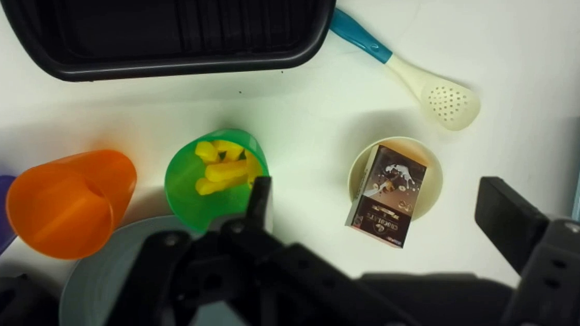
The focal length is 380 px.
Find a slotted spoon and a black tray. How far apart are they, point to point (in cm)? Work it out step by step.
Slotted spoon: pixel (412, 76), depth: about 32.6 cm
Black tray: pixel (173, 70), depth: about 30.1 cm
Gap in the image plane: about 19.7 cm
Depth gap = 32.6 - 30.1 = 2.5 cm
Total distance = sqrt(gap in the image plane^2 + depth gap^2) = sqrt(19.7^2 + 2.5^2) = 19.9 cm
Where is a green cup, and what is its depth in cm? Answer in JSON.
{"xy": [211, 181], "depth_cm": 31.3}
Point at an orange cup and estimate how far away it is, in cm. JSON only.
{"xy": [71, 204], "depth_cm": 34.0}
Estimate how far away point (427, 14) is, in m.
0.317
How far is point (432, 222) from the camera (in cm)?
37.8
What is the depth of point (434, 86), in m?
0.330
